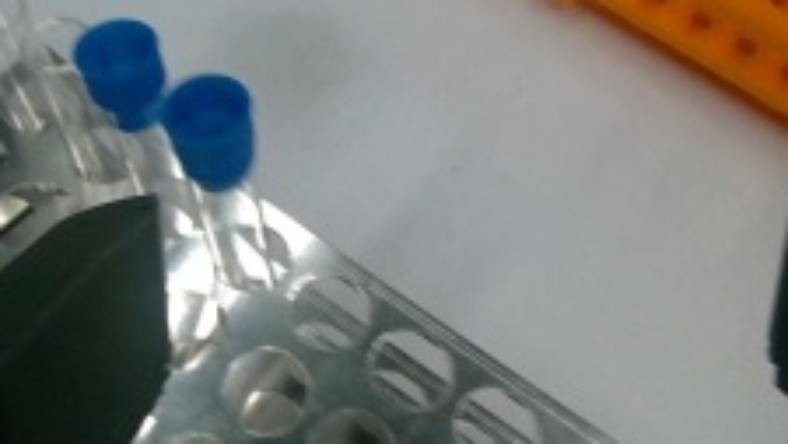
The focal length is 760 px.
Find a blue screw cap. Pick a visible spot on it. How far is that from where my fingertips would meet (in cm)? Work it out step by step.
Where the fingertips would meet: at (472, 229), depth ~ 11.2 cm
Blue screw cap: at (208, 106), depth ~ 13.9 cm
Forward = object depth - fingertip depth = 13.9 - 11.2 = 2.7 cm
Right of the fingertips ~ -4.6 cm
Down from the fingertips ~ -2.1 cm
Total distance = sqrt(forward**2 + right**2 + down**2) = sqrt(2.7**2 + (-4.6)**2 + (-2.1)**2) = 5.7 cm
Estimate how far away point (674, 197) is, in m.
0.30
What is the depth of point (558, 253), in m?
0.28
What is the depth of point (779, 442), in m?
0.26
